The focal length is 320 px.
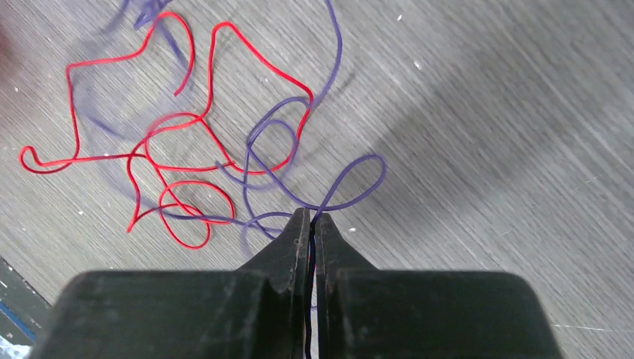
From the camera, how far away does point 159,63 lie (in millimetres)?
184

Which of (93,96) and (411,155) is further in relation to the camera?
(93,96)

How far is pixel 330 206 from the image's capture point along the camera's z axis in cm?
18.1

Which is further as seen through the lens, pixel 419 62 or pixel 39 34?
pixel 39 34

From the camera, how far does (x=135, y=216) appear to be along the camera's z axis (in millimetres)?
230

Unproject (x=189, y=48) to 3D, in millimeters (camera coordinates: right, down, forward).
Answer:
(-71, -72, 175)

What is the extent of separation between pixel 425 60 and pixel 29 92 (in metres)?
0.259

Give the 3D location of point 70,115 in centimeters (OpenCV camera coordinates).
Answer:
(-16.9, -4.4, 21.7)

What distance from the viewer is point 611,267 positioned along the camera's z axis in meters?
0.149

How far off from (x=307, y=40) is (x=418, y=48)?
2.04 inches

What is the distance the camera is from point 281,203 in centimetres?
19.0

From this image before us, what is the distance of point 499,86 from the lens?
5.44 inches

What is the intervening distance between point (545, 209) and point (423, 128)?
68 mm

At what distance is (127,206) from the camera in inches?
9.04

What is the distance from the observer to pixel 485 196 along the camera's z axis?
155 millimetres

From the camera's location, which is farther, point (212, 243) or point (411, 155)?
point (212, 243)

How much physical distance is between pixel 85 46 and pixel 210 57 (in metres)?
0.088

